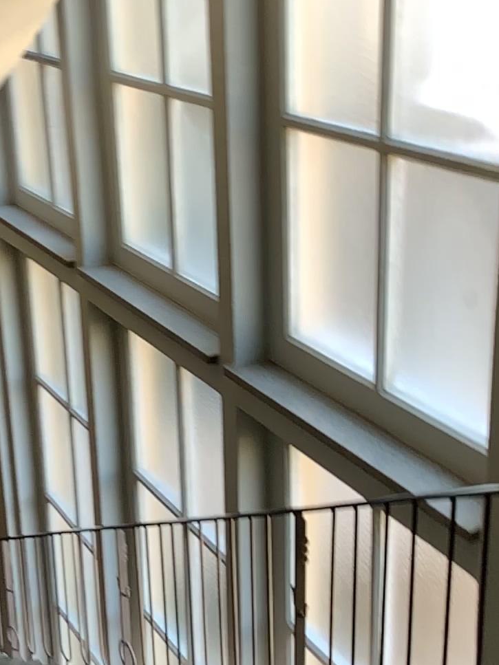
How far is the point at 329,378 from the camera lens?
3.93 meters

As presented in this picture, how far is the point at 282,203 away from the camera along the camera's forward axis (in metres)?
4.06

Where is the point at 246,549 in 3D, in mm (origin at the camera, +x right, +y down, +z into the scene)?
(-9, 791, 4009)

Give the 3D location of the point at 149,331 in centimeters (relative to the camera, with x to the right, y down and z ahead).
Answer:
(-45, 0, 498)

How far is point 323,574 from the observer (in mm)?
3272

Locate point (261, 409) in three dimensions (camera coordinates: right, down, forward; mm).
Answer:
(50, 296, 4209)

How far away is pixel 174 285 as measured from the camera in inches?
198

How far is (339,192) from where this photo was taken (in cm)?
377

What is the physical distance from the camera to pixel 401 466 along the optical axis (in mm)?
3497

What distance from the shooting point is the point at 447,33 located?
315cm

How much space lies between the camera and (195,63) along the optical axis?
4.62 metres

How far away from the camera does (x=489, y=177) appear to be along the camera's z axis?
3090mm
